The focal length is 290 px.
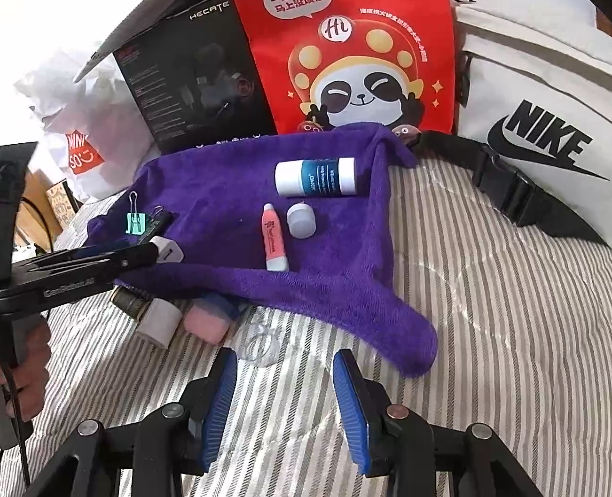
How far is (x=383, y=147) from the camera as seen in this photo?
26.6cm

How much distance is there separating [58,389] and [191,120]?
0.39m

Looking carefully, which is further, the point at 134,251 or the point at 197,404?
the point at 134,251

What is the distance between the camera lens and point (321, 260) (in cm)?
22.4

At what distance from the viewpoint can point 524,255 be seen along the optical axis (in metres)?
0.19

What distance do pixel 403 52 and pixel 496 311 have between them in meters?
0.27

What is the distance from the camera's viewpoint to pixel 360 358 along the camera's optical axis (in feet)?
0.55

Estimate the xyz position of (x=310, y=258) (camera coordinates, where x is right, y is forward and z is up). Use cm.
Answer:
(0.4, 22.8, -0.8)

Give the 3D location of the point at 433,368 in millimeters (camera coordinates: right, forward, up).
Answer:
(79, 154, -70)

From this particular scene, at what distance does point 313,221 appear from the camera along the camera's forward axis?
0.24m

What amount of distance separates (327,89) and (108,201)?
0.41m

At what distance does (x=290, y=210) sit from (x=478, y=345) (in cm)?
17.8

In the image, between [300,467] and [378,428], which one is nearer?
[378,428]

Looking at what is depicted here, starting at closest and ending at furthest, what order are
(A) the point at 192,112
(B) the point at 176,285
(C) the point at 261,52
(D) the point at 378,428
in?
(D) the point at 378,428 < (B) the point at 176,285 < (C) the point at 261,52 < (A) the point at 192,112

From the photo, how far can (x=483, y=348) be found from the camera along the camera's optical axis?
0.15m

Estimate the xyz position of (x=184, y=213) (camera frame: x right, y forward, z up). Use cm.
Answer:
(-14.1, 31.5, 4.3)

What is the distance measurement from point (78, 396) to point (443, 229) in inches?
14.28

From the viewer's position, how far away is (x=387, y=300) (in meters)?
0.16

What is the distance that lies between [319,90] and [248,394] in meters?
0.31

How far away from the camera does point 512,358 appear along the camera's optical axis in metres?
0.14

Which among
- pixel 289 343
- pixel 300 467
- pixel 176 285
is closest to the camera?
pixel 300 467

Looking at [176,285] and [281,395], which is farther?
[176,285]

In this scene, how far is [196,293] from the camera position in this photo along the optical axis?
0.704ft
